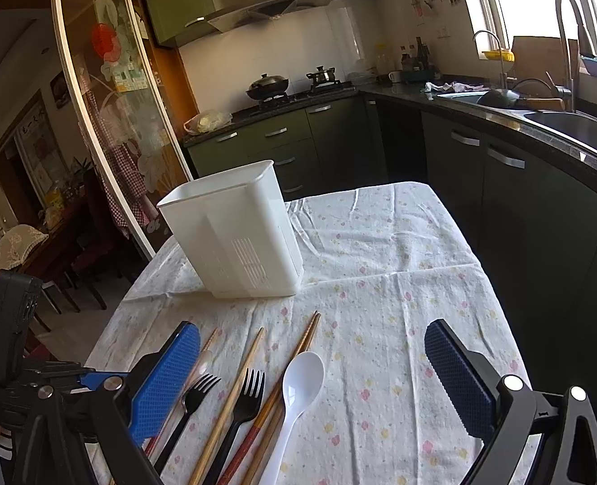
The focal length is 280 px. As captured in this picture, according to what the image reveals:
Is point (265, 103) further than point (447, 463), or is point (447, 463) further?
point (265, 103)

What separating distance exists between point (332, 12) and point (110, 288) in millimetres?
3032

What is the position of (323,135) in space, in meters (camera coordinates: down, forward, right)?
(-0.735, 1.802, 0.164)

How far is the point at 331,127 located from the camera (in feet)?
5.816

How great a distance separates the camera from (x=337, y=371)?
240 mm

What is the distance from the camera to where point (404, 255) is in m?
0.342

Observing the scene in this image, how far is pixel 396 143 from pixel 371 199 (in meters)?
1.014

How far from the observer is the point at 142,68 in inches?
52.71

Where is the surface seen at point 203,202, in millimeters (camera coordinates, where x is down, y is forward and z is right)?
(-42, 278, -100)

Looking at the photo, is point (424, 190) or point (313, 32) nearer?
point (424, 190)

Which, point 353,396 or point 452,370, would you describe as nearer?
point 452,370

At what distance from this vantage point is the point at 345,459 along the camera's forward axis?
0.167 meters

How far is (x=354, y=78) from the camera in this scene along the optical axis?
1.992 m

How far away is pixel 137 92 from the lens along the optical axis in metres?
1.287

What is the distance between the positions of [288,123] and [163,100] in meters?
0.911

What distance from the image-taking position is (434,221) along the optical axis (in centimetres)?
38.5

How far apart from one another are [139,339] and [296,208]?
37.2 cm

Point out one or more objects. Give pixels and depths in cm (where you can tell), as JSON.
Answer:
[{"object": "sink", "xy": [590, 137]}, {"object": "stove", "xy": [296, 98], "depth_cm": 185.0}]
